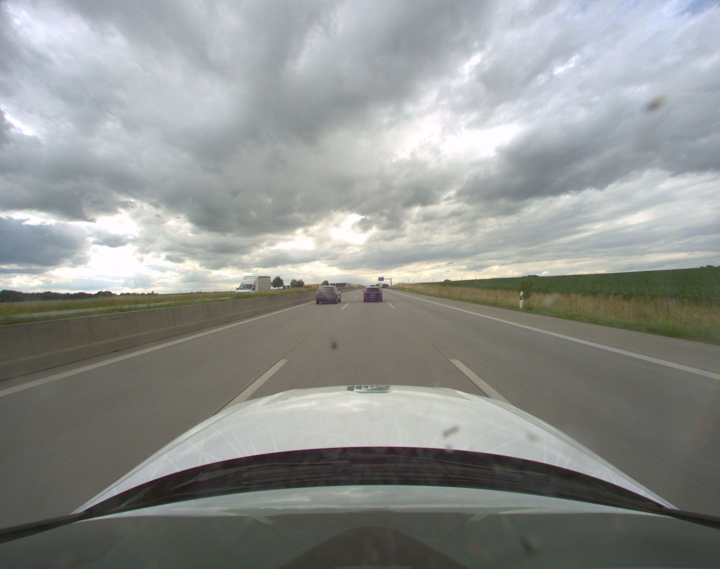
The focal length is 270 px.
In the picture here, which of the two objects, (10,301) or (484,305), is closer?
(484,305)

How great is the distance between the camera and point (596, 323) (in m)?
9.89

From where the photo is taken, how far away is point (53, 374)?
16.1 feet

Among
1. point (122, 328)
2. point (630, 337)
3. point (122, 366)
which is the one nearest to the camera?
point (122, 366)

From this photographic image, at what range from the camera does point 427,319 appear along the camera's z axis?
11.7 meters

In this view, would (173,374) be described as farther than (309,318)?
No

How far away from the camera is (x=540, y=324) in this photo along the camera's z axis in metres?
9.73

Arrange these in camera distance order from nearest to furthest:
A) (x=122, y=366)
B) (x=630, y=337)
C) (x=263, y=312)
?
(x=122, y=366), (x=630, y=337), (x=263, y=312)

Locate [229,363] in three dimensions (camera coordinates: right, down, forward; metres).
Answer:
(-2.71, 1.58, 5.38)

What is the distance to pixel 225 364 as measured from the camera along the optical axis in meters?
5.32

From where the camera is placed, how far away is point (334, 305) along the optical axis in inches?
830

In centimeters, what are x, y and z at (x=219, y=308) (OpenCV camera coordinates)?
(-616, 107, 1138)

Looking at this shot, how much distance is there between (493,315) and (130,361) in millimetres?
13144

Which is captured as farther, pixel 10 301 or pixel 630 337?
pixel 10 301

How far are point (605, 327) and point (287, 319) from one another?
472 inches

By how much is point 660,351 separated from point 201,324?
1316 centimetres

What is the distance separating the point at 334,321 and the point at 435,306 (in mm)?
9789

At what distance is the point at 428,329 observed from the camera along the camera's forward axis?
9.18 meters

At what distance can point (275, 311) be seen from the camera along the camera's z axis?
16390 mm

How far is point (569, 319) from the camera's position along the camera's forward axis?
10.9m

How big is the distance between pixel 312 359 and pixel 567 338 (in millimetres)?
6671

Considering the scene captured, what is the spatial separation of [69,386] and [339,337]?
17.6 feet

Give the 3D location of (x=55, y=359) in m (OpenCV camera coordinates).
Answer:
(-6.09, 1.48, 5.31)
